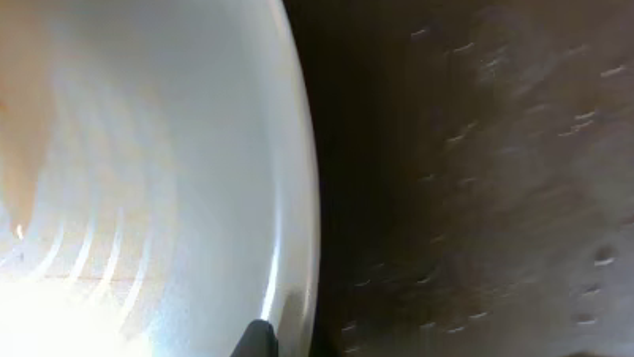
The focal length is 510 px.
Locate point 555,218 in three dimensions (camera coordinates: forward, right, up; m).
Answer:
(0.087, 0.039, -0.007)

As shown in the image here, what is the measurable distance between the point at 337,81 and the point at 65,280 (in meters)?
0.075

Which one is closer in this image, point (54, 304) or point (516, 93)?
point (516, 93)

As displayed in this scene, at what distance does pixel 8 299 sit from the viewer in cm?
11.7

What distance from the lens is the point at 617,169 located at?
8.3 centimetres

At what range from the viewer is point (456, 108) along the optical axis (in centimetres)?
8.7

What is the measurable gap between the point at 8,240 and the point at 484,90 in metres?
0.106

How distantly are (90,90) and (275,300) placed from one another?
0.183ft

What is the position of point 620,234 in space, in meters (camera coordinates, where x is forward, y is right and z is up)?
(0.085, 0.048, -0.009)

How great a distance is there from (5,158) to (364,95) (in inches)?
3.14

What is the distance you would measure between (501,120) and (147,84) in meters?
0.065

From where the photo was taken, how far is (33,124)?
0.105 meters

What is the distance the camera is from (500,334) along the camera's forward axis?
0.306 feet

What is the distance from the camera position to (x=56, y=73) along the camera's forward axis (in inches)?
4.00

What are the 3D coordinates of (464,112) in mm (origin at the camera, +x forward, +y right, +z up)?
(87, 24, 11)

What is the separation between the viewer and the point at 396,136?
91 millimetres

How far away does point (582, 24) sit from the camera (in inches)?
3.16

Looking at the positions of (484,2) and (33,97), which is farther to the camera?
(33,97)

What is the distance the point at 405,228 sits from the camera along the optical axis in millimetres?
94

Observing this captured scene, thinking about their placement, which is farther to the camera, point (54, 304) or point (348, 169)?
point (54, 304)
